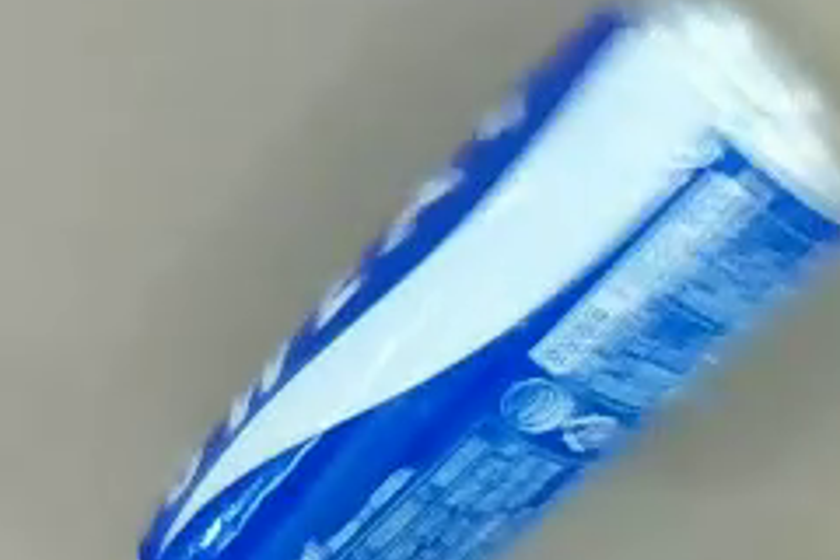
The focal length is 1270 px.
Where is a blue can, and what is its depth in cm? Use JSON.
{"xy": [663, 187], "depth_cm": 15.6}
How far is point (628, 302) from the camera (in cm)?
16.3
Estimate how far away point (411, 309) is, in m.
0.175
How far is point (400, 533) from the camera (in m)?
0.186
